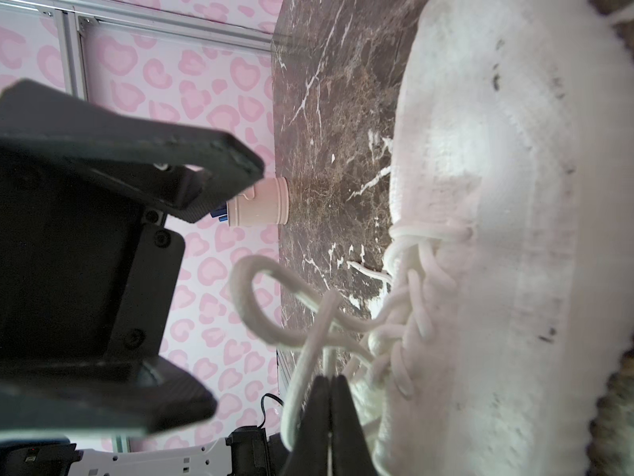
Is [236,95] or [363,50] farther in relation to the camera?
[236,95]

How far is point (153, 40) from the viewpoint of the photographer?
0.607 metres

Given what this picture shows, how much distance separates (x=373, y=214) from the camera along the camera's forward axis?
0.743 ft

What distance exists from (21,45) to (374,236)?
0.766 m

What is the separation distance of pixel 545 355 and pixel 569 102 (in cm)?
7.0

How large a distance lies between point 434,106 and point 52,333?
0.170m

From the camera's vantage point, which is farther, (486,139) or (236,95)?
(236,95)

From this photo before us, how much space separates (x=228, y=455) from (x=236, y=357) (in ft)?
1.181

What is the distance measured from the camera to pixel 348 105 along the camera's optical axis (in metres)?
0.260

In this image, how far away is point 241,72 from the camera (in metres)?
0.672

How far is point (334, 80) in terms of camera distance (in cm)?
28.7

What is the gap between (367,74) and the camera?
0.222 m

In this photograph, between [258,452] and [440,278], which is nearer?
[440,278]

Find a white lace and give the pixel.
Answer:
(314, 342)

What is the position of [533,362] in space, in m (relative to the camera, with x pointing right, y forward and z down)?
(0.068, 0.080, 0.037)

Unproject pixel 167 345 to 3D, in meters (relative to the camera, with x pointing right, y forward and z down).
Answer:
(-0.382, 0.700, 0.258)

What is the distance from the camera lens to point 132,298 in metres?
0.113

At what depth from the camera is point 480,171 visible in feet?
0.306
